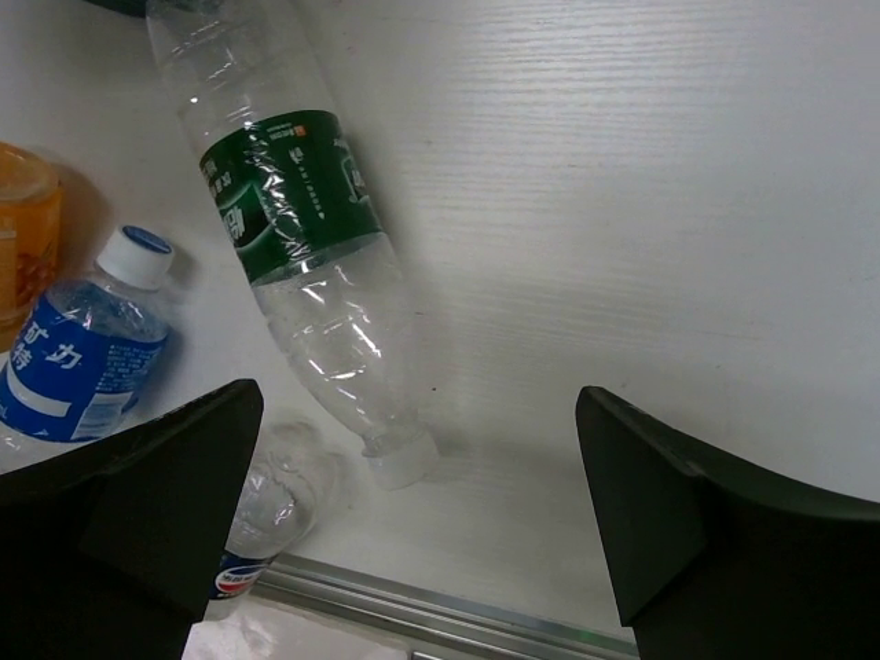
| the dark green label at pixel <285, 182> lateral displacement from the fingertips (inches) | left 2.2 |
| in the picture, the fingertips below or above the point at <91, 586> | above |
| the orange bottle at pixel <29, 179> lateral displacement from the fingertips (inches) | left 8.3 |
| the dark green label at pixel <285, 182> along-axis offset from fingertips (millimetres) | 99 |
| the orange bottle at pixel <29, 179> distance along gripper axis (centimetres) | 15.9 |
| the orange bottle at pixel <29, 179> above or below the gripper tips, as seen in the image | above |
